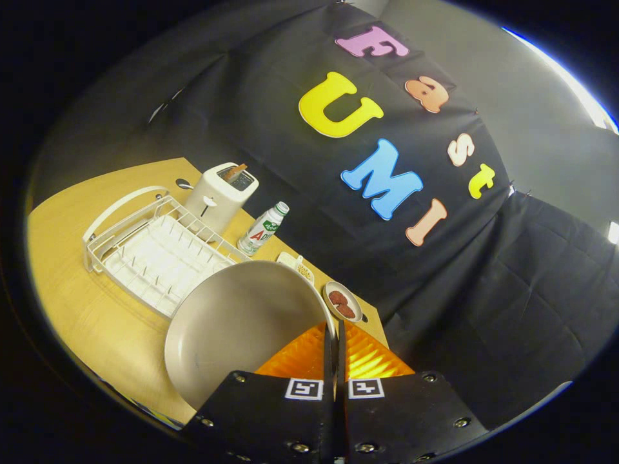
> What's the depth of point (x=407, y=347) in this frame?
In this image, the depth of point (x=407, y=347) is roughly 96.5 cm.
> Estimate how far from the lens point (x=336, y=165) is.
Point (x=336, y=165) sits 85.0 cm from the camera.
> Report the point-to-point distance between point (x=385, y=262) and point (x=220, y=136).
Going straight from point (x=385, y=262) to point (x=220, y=136) covers 106.5 cm.
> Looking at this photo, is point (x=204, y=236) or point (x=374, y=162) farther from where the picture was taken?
Looking at point (x=204, y=236) and point (x=374, y=162), the one further back is point (x=374, y=162).
